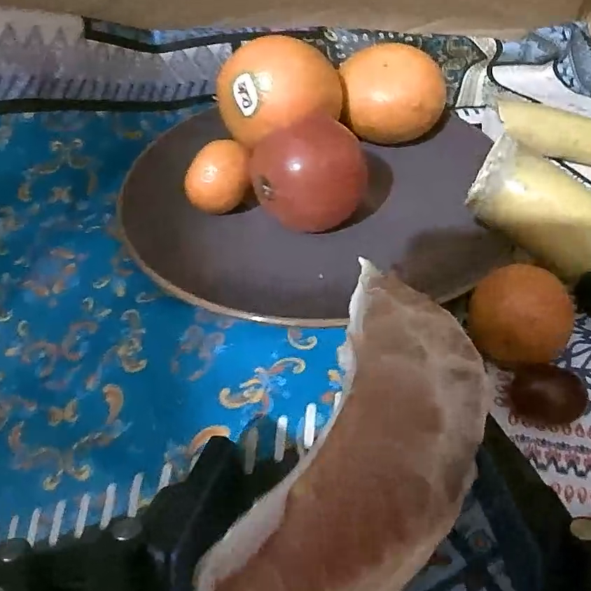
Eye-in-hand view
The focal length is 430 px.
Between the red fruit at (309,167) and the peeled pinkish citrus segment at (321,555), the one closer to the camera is the peeled pinkish citrus segment.
